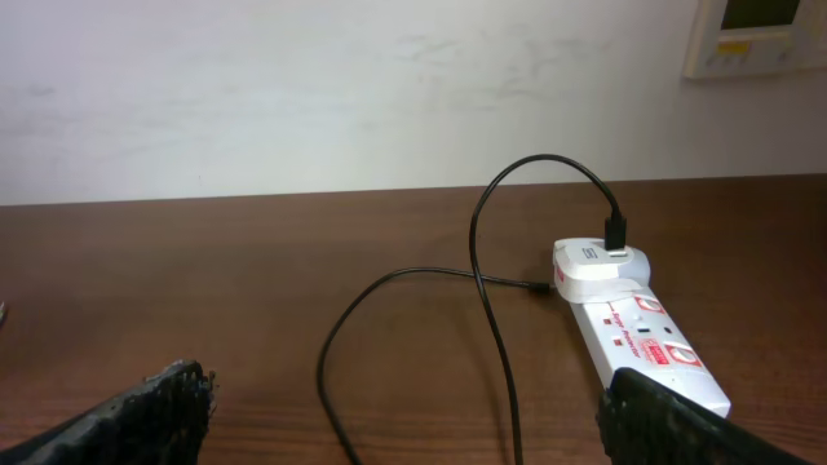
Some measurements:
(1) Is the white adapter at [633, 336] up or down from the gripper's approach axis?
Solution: down
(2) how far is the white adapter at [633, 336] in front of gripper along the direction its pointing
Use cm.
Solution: 17.2
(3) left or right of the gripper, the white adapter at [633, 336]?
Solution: right
